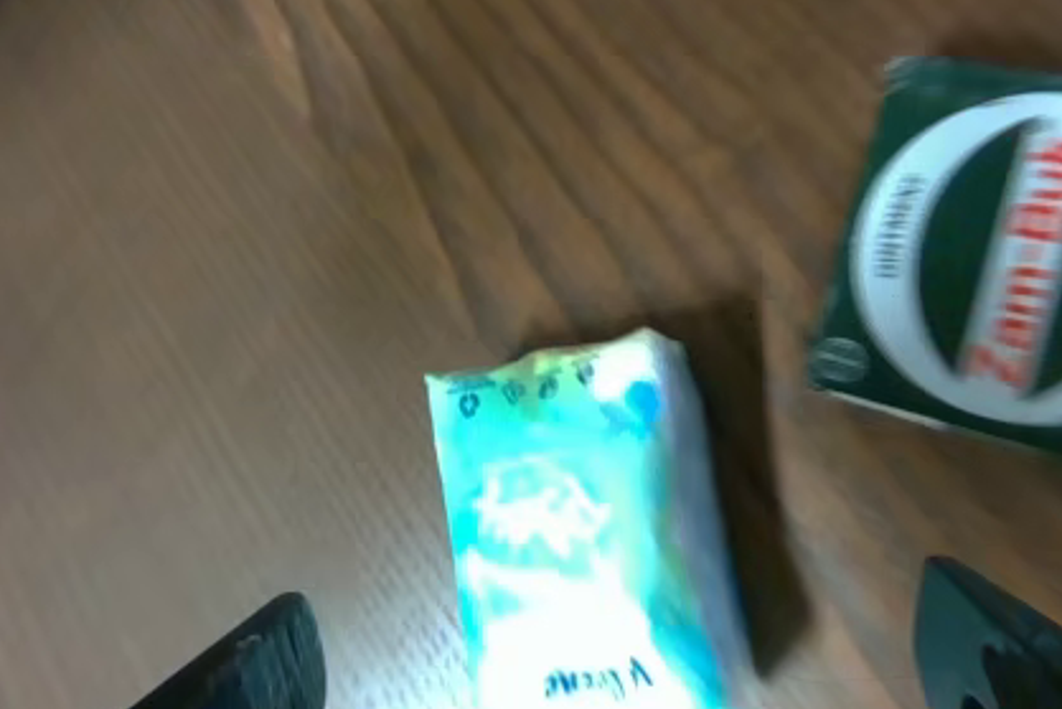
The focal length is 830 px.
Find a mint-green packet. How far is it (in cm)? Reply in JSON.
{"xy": [590, 562], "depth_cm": 14.8}
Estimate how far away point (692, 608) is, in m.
0.147
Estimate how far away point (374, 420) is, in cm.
20.6
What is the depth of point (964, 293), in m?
0.141
